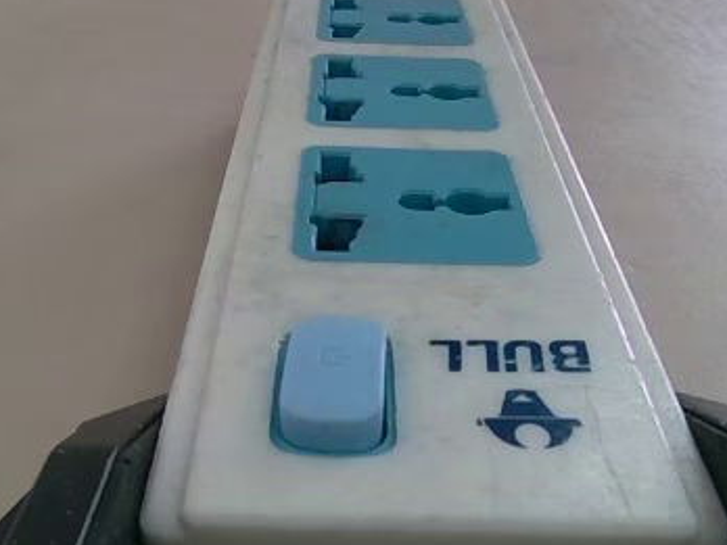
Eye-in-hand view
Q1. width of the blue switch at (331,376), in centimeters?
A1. 1.1 cm

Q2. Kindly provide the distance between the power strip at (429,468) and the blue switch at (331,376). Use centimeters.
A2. 1.4 cm

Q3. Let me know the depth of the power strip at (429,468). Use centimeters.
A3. 8.2 cm

